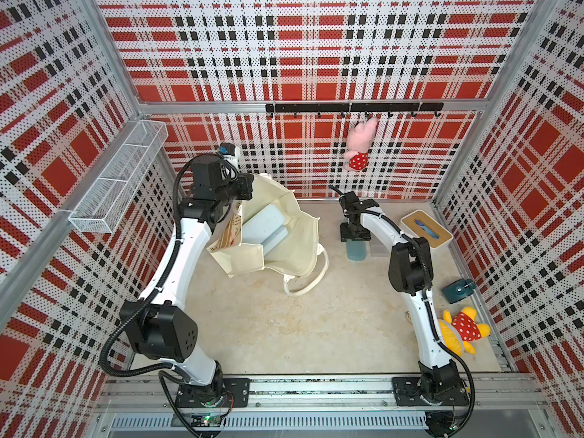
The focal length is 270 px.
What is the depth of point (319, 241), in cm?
83.3
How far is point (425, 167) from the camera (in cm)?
115.6
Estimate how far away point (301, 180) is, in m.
1.22
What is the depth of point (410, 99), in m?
0.92
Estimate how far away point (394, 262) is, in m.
0.66
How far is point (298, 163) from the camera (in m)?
1.14
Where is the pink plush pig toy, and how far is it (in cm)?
(356, 157), 99.7 cm
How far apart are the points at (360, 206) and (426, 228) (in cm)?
41.8
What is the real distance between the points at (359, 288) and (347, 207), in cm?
29.8
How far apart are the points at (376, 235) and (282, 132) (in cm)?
54.6
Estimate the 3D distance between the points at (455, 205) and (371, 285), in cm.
55.0
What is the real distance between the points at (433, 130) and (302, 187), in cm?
58.5
